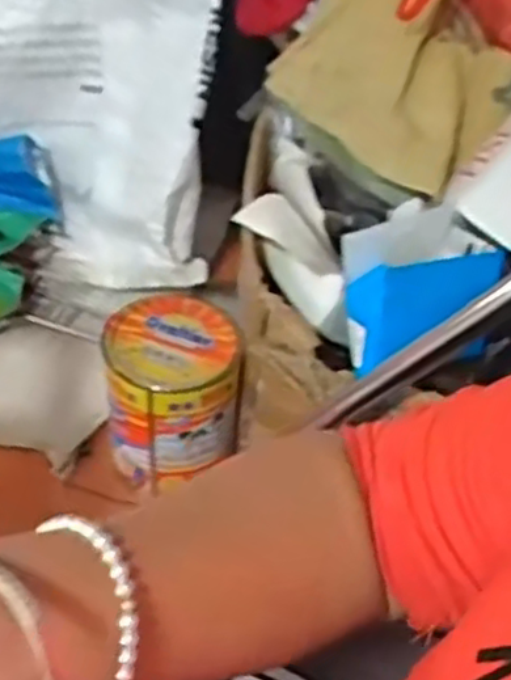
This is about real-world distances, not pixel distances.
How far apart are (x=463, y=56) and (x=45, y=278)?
650mm

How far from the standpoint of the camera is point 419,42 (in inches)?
38.72

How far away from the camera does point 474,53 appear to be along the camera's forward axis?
953 millimetres

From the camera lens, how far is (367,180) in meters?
1.00

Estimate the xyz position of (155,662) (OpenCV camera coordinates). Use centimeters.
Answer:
(-2.9, 9.3, 24.0)

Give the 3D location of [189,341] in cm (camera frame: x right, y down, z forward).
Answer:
(-7.3, 0.3, 95.4)

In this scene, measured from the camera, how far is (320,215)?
0.93 meters

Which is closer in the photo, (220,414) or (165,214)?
(220,414)

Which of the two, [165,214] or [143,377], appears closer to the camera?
[143,377]

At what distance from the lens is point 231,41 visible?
117.3 cm

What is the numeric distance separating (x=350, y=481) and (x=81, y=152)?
105.5cm

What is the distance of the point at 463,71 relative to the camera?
0.95m

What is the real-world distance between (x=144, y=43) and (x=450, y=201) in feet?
1.72

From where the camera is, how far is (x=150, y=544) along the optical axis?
24.5 centimetres

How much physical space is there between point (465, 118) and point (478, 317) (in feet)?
1.21

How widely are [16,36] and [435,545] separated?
1104mm

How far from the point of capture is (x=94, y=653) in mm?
215

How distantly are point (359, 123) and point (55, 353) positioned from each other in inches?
19.58

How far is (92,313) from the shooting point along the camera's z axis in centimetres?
121.7

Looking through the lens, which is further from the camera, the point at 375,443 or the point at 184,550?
the point at 375,443

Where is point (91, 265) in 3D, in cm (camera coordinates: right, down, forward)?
(-24.1, -10.7, 127.5)

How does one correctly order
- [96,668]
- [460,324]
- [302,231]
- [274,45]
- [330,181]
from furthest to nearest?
[274,45]
[330,181]
[302,231]
[460,324]
[96,668]

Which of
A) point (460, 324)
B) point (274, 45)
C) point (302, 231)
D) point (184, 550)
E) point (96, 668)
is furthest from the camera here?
point (274, 45)
